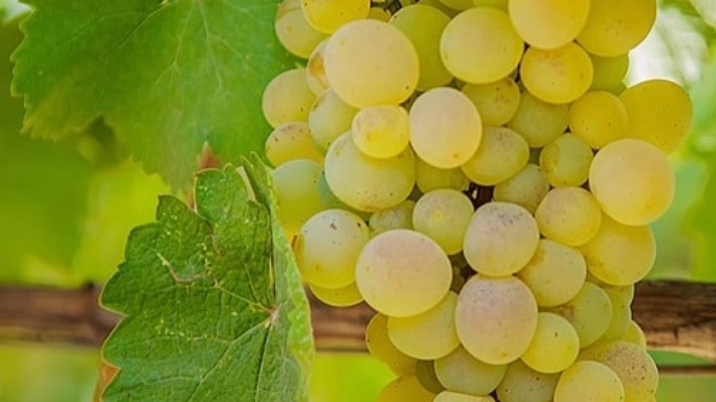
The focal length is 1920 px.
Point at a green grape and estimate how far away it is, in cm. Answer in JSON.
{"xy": [402, 272], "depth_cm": 35.3}
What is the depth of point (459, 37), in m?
0.363
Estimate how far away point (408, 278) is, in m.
0.353
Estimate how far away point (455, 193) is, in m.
0.370
